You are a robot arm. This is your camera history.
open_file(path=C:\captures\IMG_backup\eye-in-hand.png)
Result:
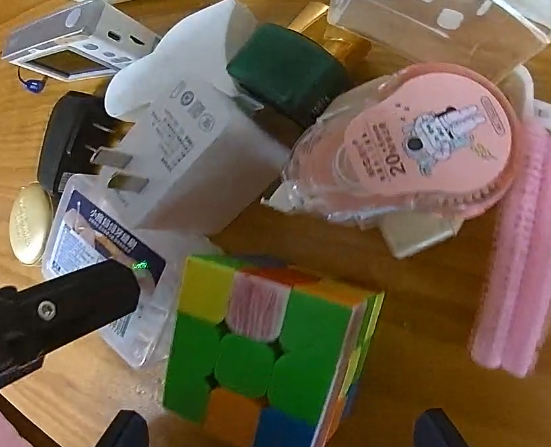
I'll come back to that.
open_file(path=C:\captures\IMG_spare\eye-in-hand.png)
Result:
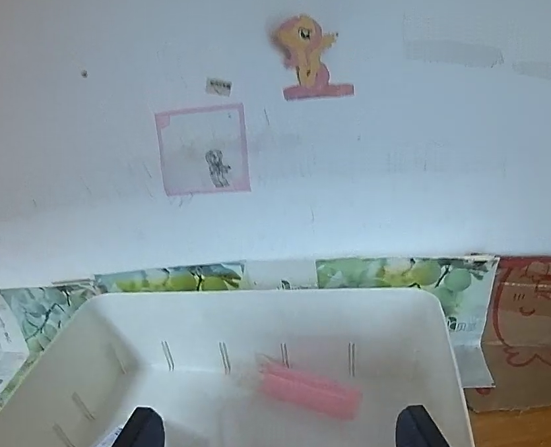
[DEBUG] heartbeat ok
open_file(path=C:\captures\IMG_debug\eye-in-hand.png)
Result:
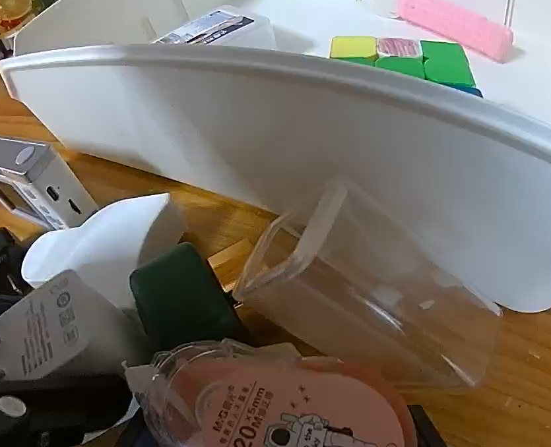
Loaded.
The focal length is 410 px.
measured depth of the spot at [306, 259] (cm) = 8
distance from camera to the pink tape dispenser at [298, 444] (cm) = 8
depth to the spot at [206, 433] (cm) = 9
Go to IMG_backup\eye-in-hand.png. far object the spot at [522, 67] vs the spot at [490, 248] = spot at [490, 248]
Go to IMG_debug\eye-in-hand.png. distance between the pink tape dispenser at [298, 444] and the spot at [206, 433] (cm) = 2
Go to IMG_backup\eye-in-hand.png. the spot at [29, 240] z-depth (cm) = 22
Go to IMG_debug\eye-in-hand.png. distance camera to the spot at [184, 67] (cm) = 12
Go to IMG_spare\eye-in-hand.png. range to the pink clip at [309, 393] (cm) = 31
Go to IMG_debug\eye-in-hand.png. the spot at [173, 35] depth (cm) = 24
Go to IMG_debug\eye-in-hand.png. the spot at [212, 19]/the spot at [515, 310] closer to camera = spot at [515, 310]
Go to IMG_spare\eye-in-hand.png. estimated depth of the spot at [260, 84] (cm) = 29
